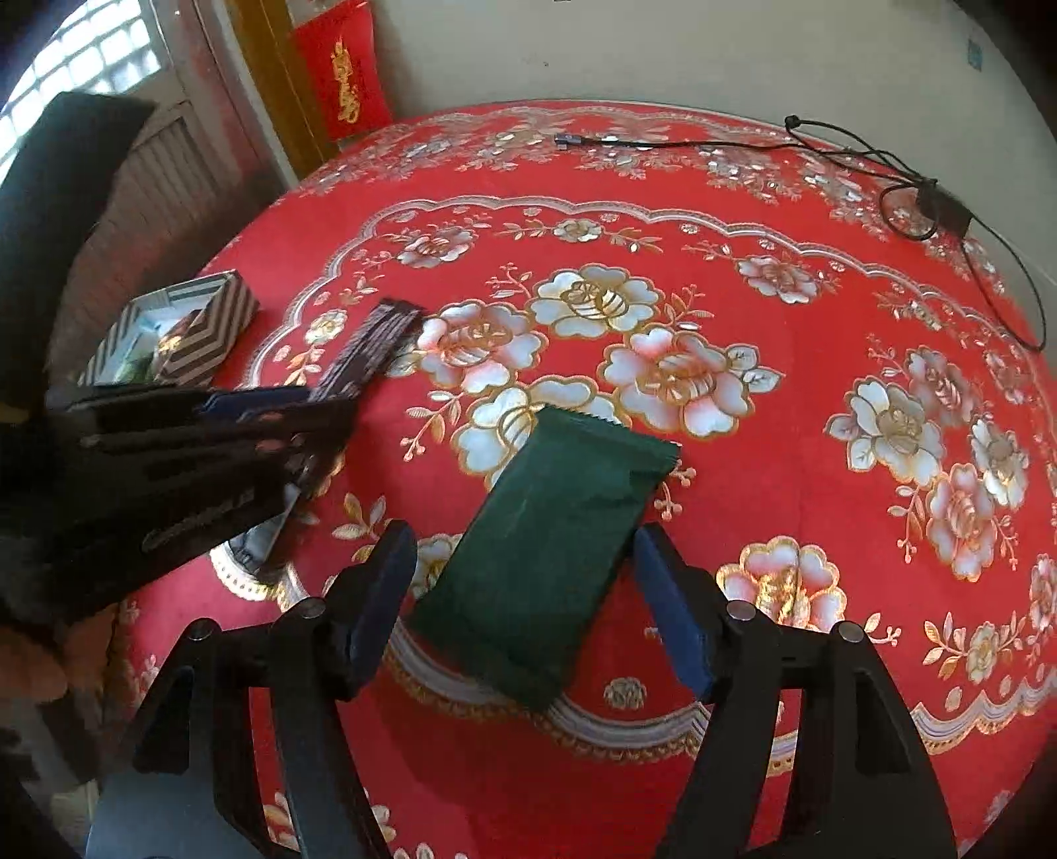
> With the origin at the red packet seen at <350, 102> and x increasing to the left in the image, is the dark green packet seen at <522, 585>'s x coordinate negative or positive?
negative
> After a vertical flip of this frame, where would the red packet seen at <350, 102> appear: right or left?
left
